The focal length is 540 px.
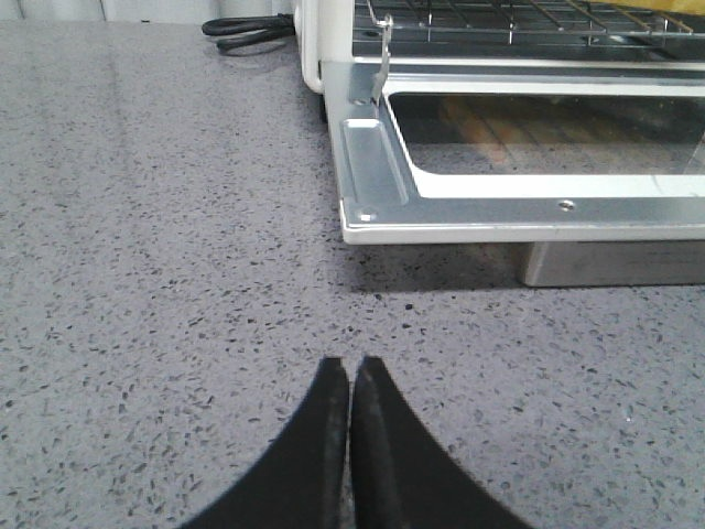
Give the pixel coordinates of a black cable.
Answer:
(248, 27)

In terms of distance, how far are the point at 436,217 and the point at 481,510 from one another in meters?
0.137

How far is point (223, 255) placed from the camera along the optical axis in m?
0.229

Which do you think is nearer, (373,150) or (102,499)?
(102,499)

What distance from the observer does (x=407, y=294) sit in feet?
0.686

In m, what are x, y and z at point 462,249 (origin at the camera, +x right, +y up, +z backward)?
(0.047, -0.003, -0.233)

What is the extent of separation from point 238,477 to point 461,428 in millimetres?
65

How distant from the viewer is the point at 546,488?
0.146 meters

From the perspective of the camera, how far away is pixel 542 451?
155mm

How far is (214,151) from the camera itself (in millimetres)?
310

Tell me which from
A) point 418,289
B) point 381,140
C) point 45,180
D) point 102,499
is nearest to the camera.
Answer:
point 102,499

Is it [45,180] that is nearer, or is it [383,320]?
[383,320]

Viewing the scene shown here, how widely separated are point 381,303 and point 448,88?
162 millimetres

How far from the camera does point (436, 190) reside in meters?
0.208

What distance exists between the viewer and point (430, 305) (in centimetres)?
20.4

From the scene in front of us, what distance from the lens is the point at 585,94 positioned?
0.323 meters

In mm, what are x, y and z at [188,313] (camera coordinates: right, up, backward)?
(-60, -26, -199)

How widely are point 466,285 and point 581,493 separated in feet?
0.281
